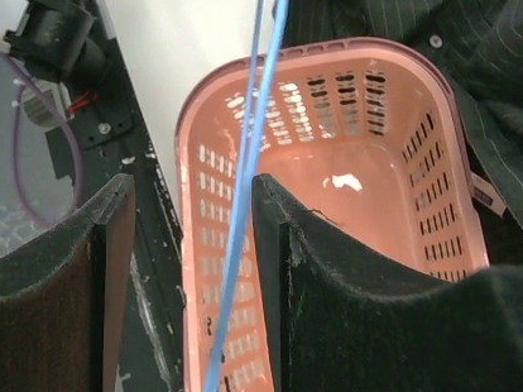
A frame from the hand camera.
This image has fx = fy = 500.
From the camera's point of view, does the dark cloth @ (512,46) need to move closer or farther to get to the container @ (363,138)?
farther
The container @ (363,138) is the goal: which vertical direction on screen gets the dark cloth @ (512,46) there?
down
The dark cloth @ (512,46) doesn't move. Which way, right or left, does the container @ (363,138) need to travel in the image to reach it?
right
